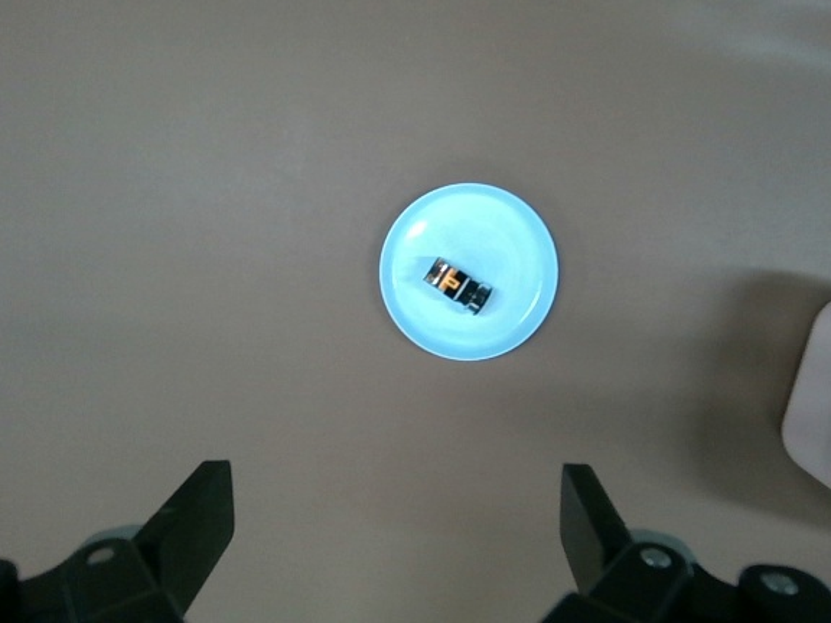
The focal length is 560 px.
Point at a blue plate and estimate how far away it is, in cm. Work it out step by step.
Position in the image: (473, 225)
Edges: (380, 271), (557, 271)
Size in pixels = 557 - 380 = 177 px
Physical size ~ 18.7 cm
Depth = focal length * physical size / size in pixels = 560 * 18.7 / 177 = 59.2 cm
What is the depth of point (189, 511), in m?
0.125
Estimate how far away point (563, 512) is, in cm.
15.0
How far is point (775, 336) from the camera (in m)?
0.593
